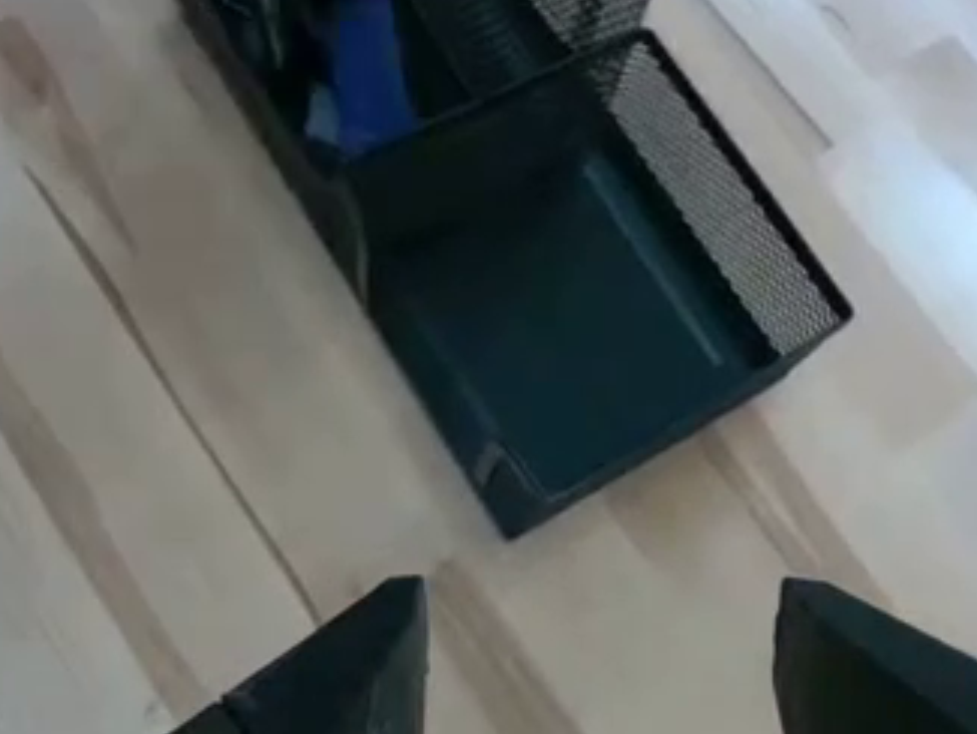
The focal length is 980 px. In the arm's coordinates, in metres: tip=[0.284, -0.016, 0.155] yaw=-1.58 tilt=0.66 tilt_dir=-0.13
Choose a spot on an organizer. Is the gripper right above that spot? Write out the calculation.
Organizer: at (587, 281)
Spot straight below the gripper: (505, 709)
Gap right in the picture: about 0.024 m
Gap up in the picture: about 0.130 m
Picture right, in the arm's axes = (cos(yaw), sin(yaw)) = (cos(-1.58), sin(-1.58)) = (-0.009, -1.000)
Picture up, in the arm's axes = (-sin(yaw), cos(yaw)) = (1.000, -0.009)
Move = gap right * picture right + gap up * picture up = 0.024 * (-0.009, -1.000) + 0.130 * (1.000, -0.009) = (0.130, -0.025) m
Target = tip + move = (0.284, -0.016) + (0.130, -0.025) = (0.414, -0.041) m
Length of the move = sqrt(0.130^2 + (-0.025)^2) = 0.132 m
Lined up (within 0.02 m)? 0.132 >= 0.02, so no
